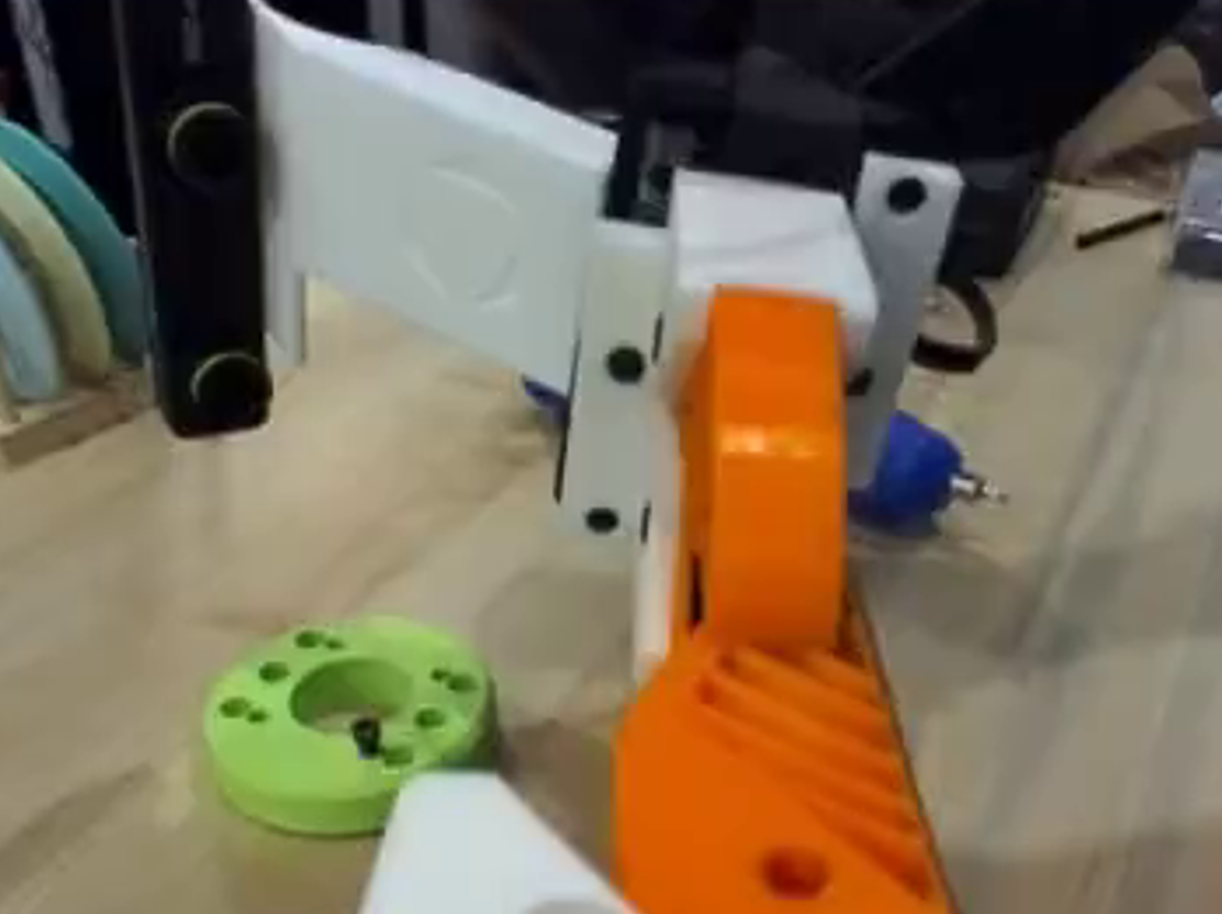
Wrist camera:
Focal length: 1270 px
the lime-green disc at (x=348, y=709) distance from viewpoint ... 0.425 m
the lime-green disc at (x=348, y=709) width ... 0.085 m
